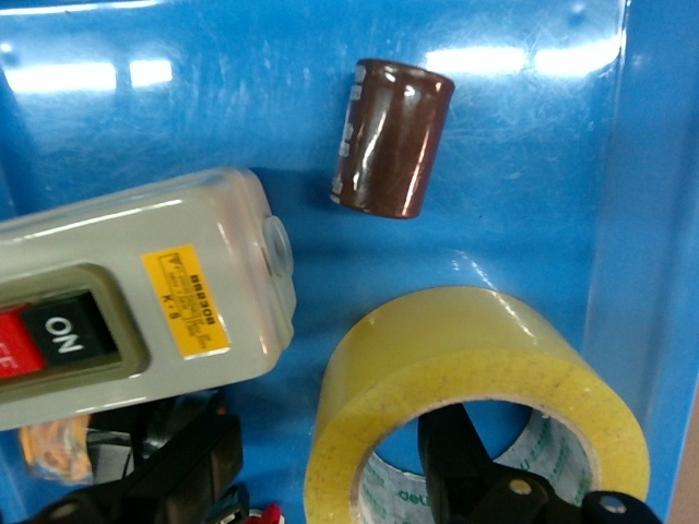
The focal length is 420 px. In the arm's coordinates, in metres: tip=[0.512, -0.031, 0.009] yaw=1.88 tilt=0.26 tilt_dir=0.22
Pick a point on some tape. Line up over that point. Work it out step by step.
Tape: at (435, 348)
Going straight down, the gripper lands at: (326, 426)
Gap right in the picture ≈ 0.035 m
Gap up in the picture ≈ 0.051 m
Picture right, in the arm's axes = (cos(yaw), sin(yaw)) = (cos(1.88), sin(1.88)) = (-0.304, 0.953)
Picture up, in the arm's axes = (-sin(yaw), cos(yaw)) = (-0.953, -0.304)
Move = gap right · picture right + gap up · picture up = 0.035 · (-0.304, 0.953) + 0.051 · (-0.953, -0.304) = (-0.059, 0.018) m
Goal = tip + move = (0.512, -0.031) + (-0.059, 0.018) = (0.453, -0.013) m
Length of the move = √((-0.059)² + 0.018²) = 0.062 m
Lined up before the move (within 0.02 m)? 0.062 ≥ 0.02, so no
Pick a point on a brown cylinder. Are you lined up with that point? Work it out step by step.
Brown cylinder: at (399, 100)
Going straight down, the gripper lands at: (326, 426)
Gap right in the picture ≈ 0.025 m
Gap up in the picture ≈ 0.117 m
Picture right, in the arm's axes = (cos(yaw), sin(yaw)) = (cos(1.88), sin(1.88)) = (-0.304, 0.953)
Picture up, in the arm's axes = (-sin(yaw), cos(yaw)) = (-0.953, -0.304)
Move = gap right · picture right + gap up · picture up = 0.025 · (-0.304, 0.953) + 0.117 · (-0.953, -0.304) = (-0.119, -0.012) m
Goal = tip + move = (0.512, -0.031) + (-0.119, -0.012) = (0.393, -0.043) m
Length of the move = √((-0.119)² + (-0.012)²) = 0.120 m
Lined up (within 0.02 m)? 0.120 ≥ 0.02, so no
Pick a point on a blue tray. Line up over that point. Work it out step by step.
Blue tray: at (561, 202)
Going straight down, the gripper lands at: (326, 426)
Gap right in the picture ≈ 0.087 m
Gap up in the picture ≈ 0.084 m
Picture right, in the arm's axes = (cos(yaw), sin(yaw)) = (cos(1.88), sin(1.88)) = (-0.304, 0.953)
Picture up, in the arm's axes = (-sin(yaw), cos(yaw)) = (-0.953, -0.304)
Move = gap right · picture right + gap up · picture up = 0.087 · (-0.304, 0.953) + 0.084 · (-0.953, -0.304) = (-0.106, 0.057) m
Goal = tip + move = (0.512, -0.031) + (-0.106, 0.057) = (0.406, 0.026) m
Length of the move = √((-0.106)² + 0.057²) = 0.120 m
Lined up before the move (within 0.02 m)? 0.120 ≥ 0.02, so no
